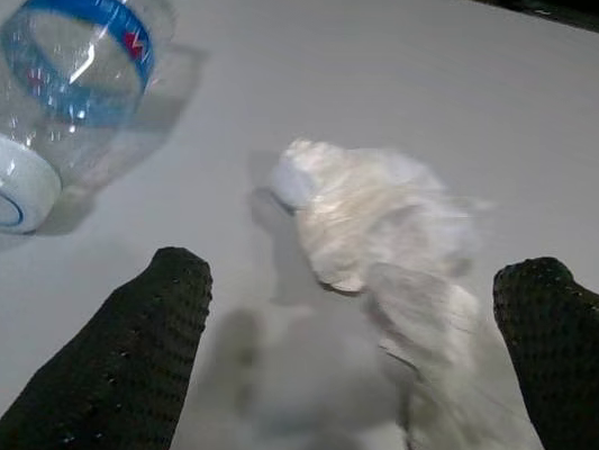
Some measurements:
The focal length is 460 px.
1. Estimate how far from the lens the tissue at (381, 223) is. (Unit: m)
0.173m
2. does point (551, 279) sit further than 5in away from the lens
No
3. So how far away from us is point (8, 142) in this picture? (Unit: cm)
16.0cm
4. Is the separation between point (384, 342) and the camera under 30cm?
Yes
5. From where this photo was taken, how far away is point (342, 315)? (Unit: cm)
17.4cm
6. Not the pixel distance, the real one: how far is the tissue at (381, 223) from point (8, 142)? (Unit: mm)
134mm
